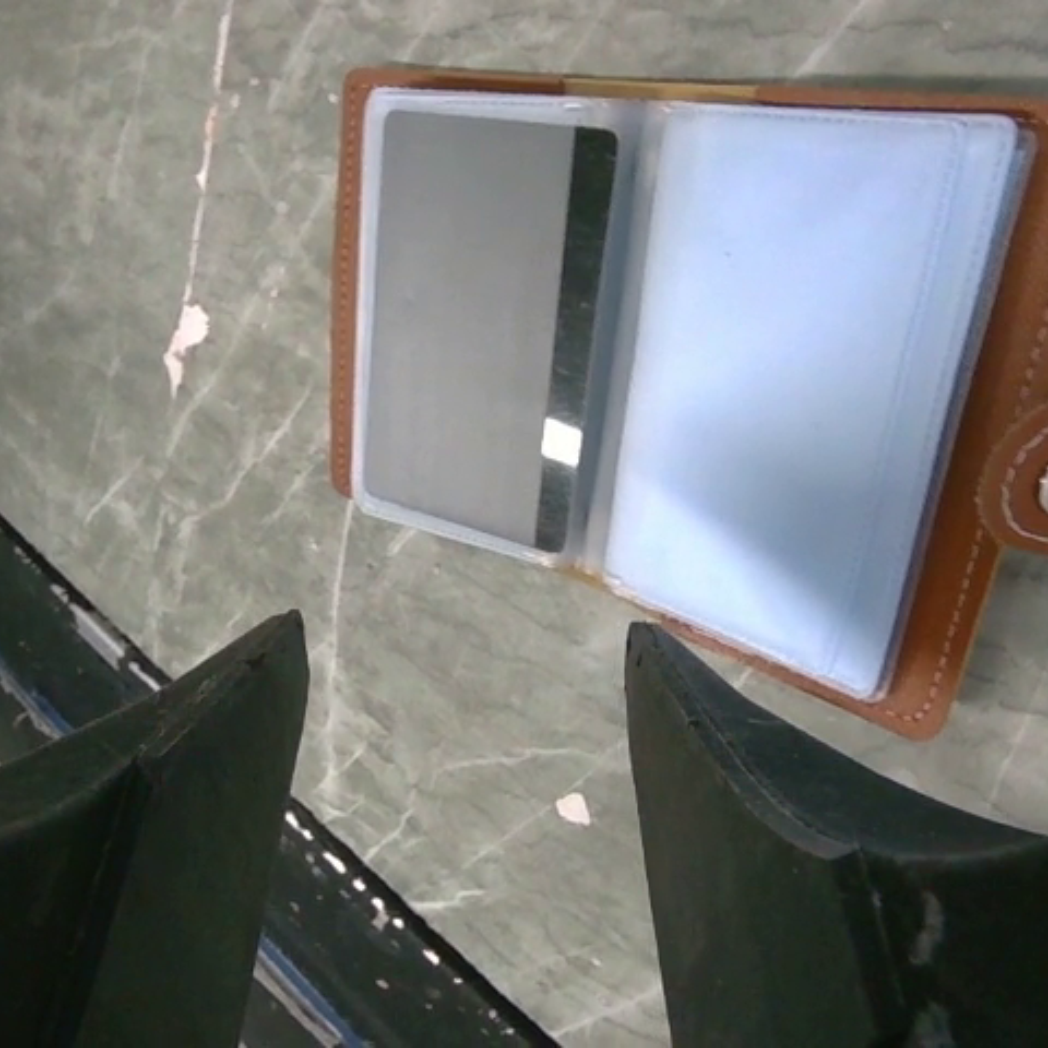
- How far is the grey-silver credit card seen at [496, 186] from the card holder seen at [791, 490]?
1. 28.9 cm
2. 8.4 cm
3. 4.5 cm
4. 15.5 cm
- 2. 8.4 cm
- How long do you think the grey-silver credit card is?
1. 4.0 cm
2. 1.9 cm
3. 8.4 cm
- 3. 8.4 cm
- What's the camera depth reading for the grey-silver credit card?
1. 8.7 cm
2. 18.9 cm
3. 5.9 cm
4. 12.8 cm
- 2. 18.9 cm
